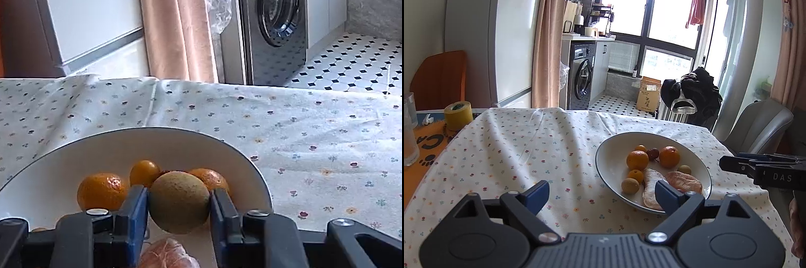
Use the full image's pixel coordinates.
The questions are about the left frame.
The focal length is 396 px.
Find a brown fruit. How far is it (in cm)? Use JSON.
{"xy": [179, 201], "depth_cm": 12.3}
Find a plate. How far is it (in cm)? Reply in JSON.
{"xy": [22, 174], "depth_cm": 30.1}
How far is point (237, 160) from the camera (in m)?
0.285
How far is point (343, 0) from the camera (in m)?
2.454
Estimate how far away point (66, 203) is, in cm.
30.5
